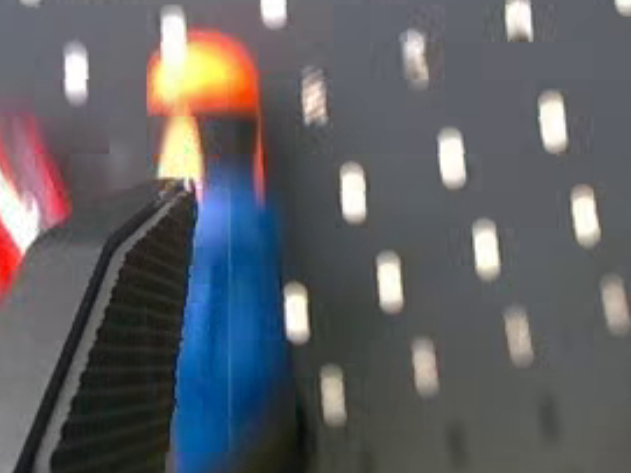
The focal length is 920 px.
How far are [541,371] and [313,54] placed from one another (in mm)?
85

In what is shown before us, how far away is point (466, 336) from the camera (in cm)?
20.1

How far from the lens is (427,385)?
0.208 m

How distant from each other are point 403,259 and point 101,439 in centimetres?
12.7

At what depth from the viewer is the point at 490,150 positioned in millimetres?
183

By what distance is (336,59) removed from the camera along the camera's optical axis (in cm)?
18.0

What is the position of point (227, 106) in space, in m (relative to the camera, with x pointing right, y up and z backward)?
(-0.016, 0.024, -0.167)

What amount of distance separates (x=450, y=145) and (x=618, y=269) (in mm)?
44

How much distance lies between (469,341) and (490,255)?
21mm

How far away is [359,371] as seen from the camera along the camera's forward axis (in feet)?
0.682

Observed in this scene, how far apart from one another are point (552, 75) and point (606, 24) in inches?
0.56

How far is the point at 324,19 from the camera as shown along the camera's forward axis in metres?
0.177

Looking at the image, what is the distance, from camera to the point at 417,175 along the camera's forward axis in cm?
18.7

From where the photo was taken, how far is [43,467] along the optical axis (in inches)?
2.59

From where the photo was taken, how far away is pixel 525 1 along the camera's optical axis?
0.171 m

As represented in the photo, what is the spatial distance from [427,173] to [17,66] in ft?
0.284

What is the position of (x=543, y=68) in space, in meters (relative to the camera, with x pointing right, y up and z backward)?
(0.045, 0.033, -0.175)

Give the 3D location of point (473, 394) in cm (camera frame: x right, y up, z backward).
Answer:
(3.5, -3.5, -20.7)
